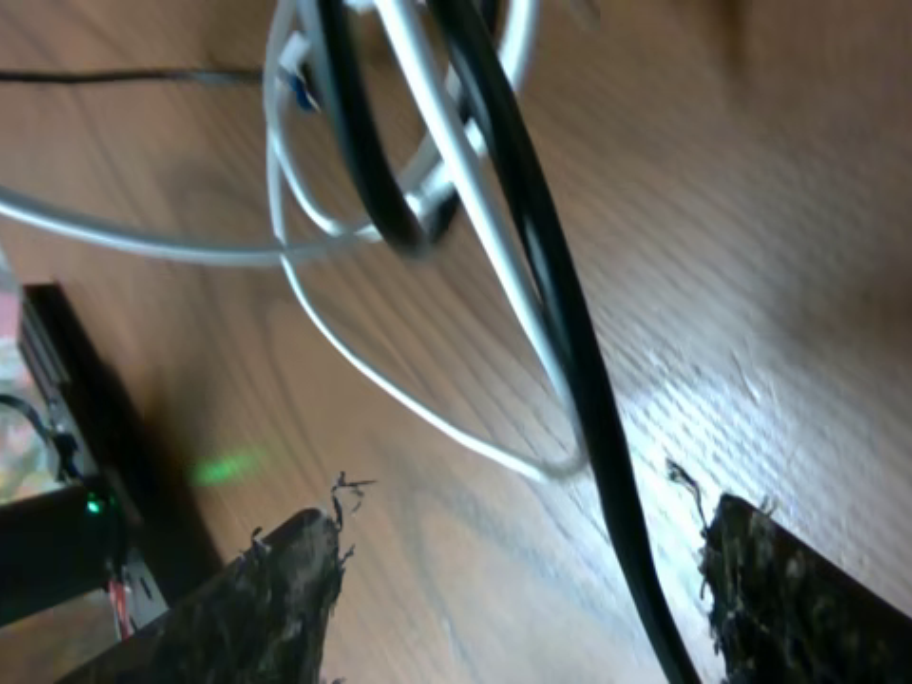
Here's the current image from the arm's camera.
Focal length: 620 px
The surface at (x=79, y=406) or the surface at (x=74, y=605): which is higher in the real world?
The surface at (x=74, y=605) is higher.
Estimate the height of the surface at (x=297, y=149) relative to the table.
It's 0.000m up.
